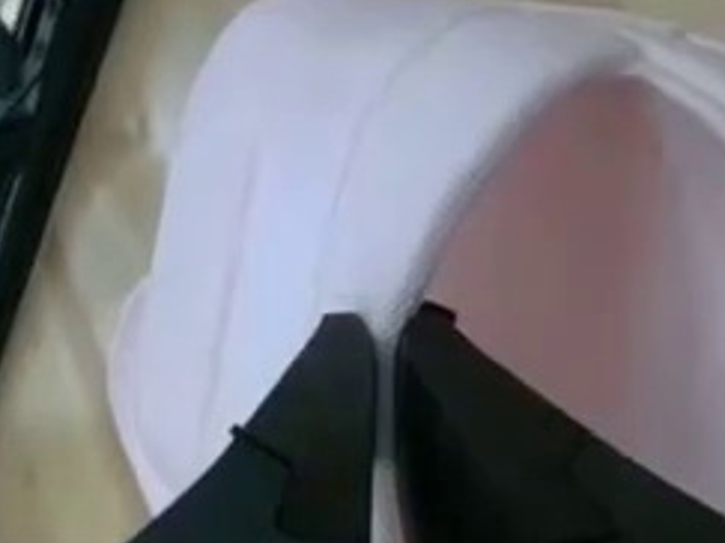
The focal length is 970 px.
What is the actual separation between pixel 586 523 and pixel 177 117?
0.318 m

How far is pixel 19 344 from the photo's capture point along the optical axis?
48.7cm

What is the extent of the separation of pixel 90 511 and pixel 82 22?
20.8cm

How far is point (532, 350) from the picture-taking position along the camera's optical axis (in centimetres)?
15.4

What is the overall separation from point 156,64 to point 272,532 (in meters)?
0.341

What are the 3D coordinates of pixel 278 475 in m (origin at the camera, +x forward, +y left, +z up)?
(0.068, 0.006, -0.014)

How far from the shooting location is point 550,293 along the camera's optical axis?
151mm

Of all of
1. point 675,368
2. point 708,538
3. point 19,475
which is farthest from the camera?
point 19,475

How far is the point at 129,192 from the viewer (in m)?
0.391

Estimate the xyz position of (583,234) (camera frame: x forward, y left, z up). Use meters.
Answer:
(0.147, -0.033, 0.006)

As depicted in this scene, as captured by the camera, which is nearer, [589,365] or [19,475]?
[589,365]

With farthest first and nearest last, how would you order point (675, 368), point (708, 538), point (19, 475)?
point (19, 475), point (675, 368), point (708, 538)

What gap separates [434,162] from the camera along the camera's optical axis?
0.107m

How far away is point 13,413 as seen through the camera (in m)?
0.490

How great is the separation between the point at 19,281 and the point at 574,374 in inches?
15.08

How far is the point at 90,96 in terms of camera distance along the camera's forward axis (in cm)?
42.7

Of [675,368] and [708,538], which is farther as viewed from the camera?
[675,368]

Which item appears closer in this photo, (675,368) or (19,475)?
(675,368)

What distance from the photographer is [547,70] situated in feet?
0.351

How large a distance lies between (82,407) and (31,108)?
135 mm

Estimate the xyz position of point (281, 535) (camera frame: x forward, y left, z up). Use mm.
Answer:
(61, 5, -16)

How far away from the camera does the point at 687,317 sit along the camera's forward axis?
0.471ft

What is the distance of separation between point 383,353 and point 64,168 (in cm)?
37.8
